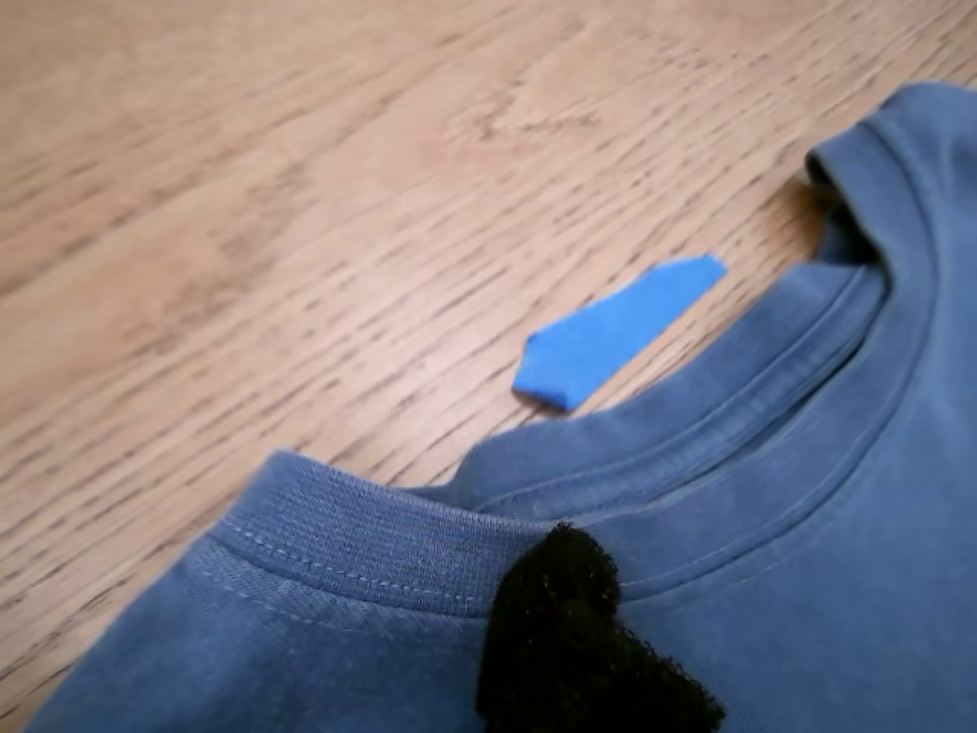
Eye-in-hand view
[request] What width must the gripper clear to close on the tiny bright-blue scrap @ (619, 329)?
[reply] 17 mm
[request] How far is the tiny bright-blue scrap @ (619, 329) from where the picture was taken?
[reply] 133 mm
